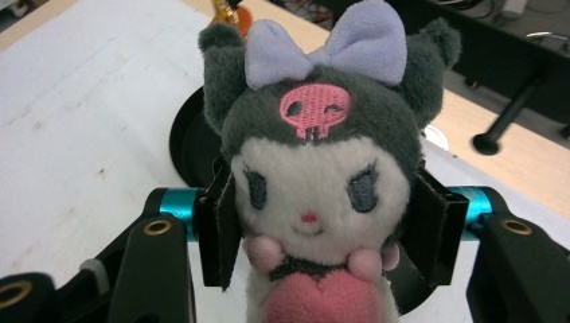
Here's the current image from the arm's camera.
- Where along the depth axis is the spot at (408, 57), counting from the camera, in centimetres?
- about 7.7 centimetres
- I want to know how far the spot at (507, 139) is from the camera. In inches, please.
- about 12.4 inches
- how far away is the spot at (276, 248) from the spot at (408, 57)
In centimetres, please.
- about 6.0 centimetres
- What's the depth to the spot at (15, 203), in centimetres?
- about 32.4 centimetres
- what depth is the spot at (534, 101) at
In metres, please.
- about 0.119 metres
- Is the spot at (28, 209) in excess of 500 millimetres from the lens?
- no
